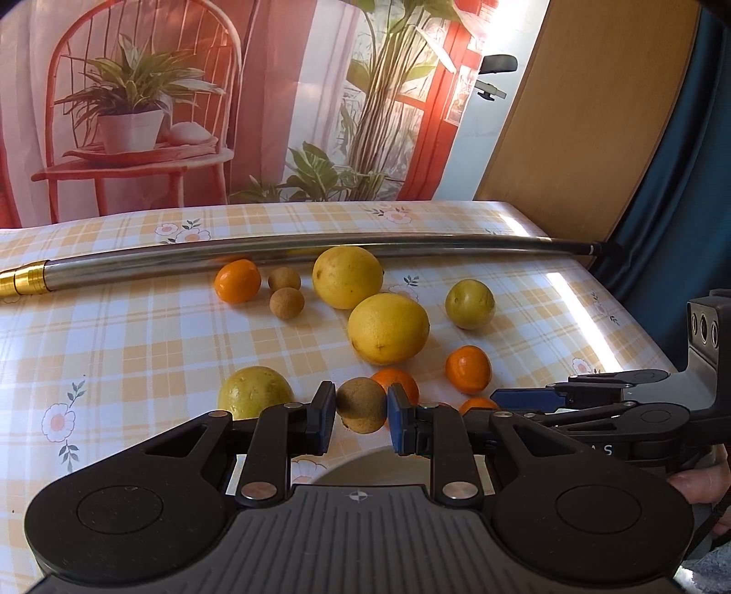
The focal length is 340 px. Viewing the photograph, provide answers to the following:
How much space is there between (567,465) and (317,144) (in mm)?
722

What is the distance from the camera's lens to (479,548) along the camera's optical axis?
0.143ft

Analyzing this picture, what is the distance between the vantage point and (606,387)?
0.19 m

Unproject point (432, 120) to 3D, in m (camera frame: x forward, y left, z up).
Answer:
(0.681, -0.168, 0.425)

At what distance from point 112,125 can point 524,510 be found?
75.5 cm

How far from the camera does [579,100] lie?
467 mm

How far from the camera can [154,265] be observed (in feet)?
0.87

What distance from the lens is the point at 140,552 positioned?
3.7cm

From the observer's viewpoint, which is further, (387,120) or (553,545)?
(387,120)

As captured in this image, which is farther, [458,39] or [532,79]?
[458,39]

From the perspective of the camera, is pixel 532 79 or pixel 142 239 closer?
pixel 142 239

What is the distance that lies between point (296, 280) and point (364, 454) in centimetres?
16.2

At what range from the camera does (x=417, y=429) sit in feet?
0.33

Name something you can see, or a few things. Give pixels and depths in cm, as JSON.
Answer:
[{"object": "small brown fruit", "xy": [361, 405], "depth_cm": 13.8}, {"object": "checked tablecloth", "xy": [114, 357], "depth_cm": 20.9}, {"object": "long metal pole", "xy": [274, 256], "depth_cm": 31.0}, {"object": "cream plate", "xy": [366, 466], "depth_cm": 18.0}, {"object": "mandarin", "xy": [238, 281], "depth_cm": 26.3}]

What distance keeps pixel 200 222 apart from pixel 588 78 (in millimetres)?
716

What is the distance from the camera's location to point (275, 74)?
52.2cm

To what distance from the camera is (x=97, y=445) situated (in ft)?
0.53

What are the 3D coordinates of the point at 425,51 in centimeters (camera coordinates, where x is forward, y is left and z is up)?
(55.3, -13.8, 53.2)
